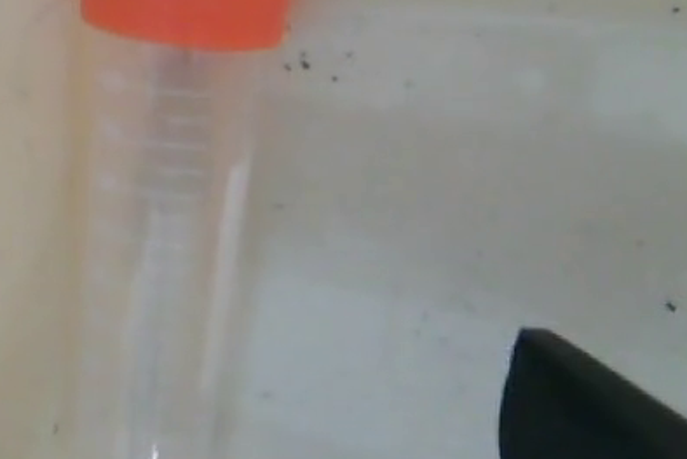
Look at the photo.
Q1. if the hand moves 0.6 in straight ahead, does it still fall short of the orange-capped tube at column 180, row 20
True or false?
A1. true

